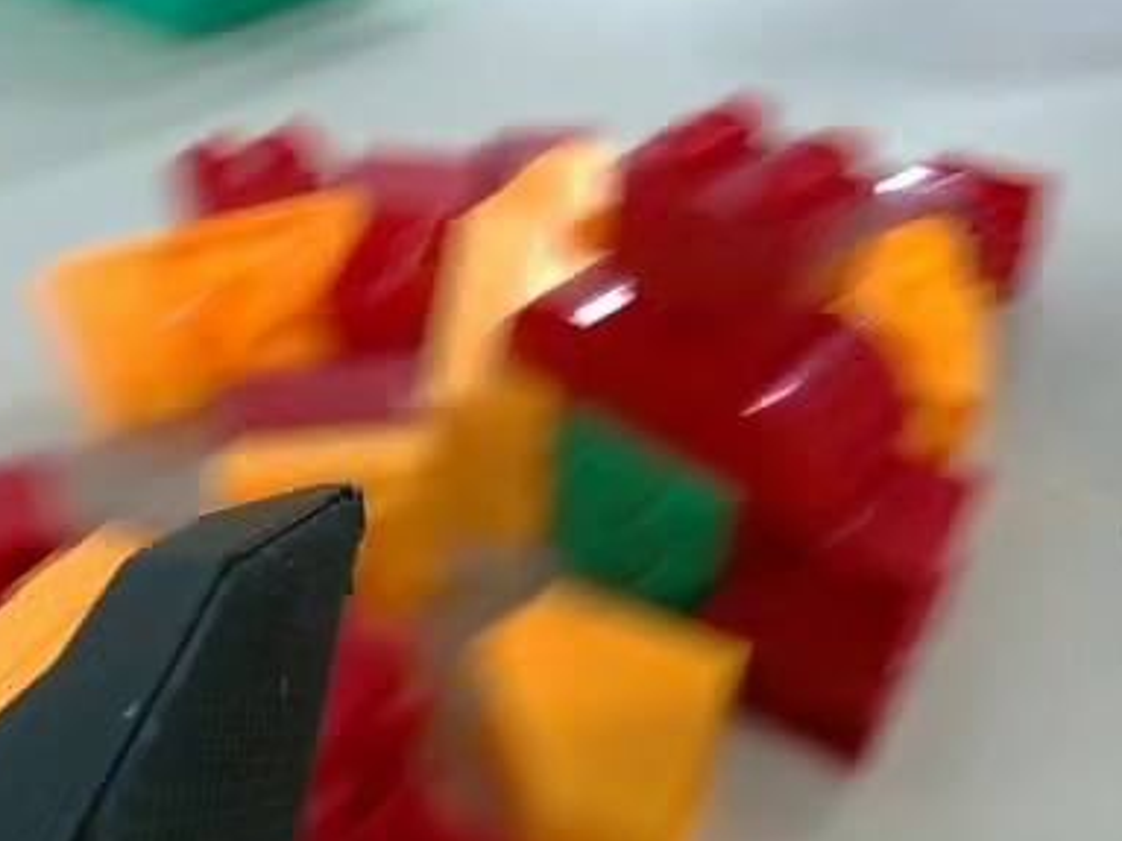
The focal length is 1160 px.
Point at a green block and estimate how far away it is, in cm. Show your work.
Pixel: (643, 514)
Opposite edges: (553, 477), (721, 560)
Size in the image = √((721 - 553)² + (560 - 477)²) = 187 px
True size ≈ 2.9 cm
Distance from the camera = focal length × true size / size in the image = 1160 × 2.9 / 187 = 18.0 cm
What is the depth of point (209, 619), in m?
0.07
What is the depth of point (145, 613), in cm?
7.1
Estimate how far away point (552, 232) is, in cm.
20.8
